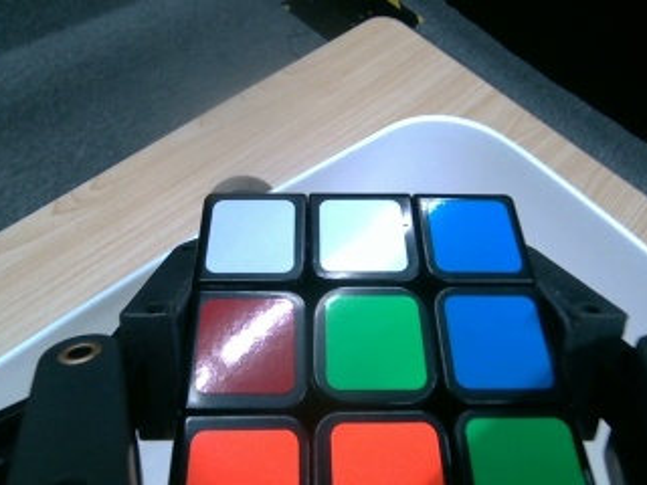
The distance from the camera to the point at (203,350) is 0.074 m.
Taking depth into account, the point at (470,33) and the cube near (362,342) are 1.616 m apart.
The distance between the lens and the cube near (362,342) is 0.075 m.
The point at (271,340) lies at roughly 0.075 m from the camera.
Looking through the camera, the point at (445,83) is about 0.396 m away.
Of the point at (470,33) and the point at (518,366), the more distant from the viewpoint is the point at (470,33).
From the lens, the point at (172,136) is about 0.330 m away.
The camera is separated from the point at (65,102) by 1.126 m.
